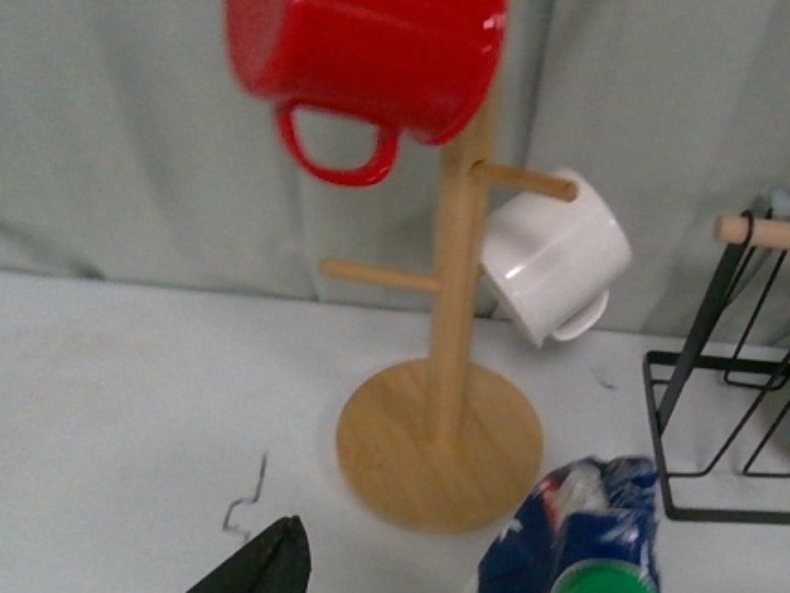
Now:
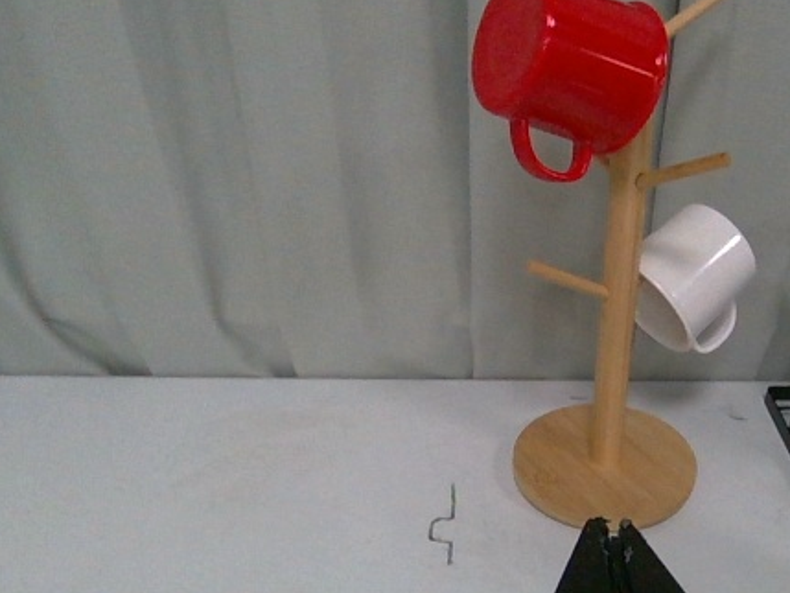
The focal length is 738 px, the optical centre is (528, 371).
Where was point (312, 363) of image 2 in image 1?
[121, 269]
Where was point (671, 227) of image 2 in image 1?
[530, 204]
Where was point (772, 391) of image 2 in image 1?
[651, 356]
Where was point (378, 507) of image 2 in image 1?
[172, 477]
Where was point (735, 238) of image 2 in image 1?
[608, 225]
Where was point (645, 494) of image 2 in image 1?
[474, 490]
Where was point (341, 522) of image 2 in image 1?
[124, 494]
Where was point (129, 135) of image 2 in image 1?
out of view
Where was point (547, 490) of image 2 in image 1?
[366, 478]
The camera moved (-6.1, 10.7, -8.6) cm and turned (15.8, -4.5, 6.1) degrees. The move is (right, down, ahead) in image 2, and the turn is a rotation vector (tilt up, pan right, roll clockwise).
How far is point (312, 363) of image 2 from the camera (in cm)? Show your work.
Same point in image 1: (121, 269)
Lens distortion: small
Corrected for the turn = (121, 269) rotated by (-15.8, 4.5, -6.1) degrees = (193, 513)
Shift in y = 513 - 363 = 150 px
Pixels from centre = 513 - 371 = 142 px
Depth = (focal length · move down - pixels from centre · move ahead) / shift = (738 · 10.7 - 142 · (-8.6)) / 150 = (7896.6 - (-1221.2)) / 150 = 9117.8 / 150 = 60.8 cm
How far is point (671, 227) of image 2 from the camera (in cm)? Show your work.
Same point in image 1: (530, 204)
Lens distortion: small
Corrected for the turn = (530, 204) rotated by (-15.8, 4.5, -6.1) degrees = (581, 408)
Shift in y = 408 - 227 = 181 px
Pixels from centre = 408 - 371 = 37 px
Depth = (focal length · move down - pixels from centre · move ahead) / shift = (738 · 10.7 - 37 · (-8.6)) / 181 = (7896.6 - (-318.2)) / 181 = 8214.8 / 181 = 45.4 cm
